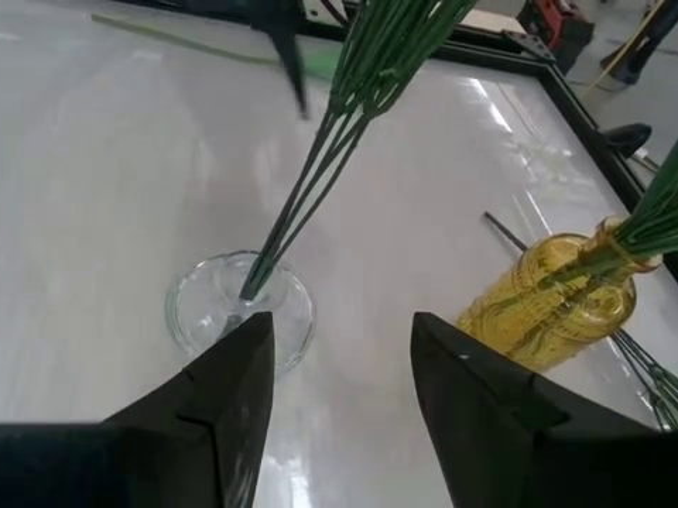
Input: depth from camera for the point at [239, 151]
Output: about 381 millimeters
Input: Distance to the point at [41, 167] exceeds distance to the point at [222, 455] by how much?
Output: about 247 millimeters
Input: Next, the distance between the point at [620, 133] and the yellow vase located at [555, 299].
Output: about 385 millimeters
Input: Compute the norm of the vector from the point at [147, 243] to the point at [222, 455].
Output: about 268 millimeters
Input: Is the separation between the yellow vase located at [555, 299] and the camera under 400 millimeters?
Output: yes
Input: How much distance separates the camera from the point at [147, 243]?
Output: about 301 millimeters
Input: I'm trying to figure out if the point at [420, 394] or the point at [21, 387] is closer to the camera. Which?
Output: the point at [420, 394]
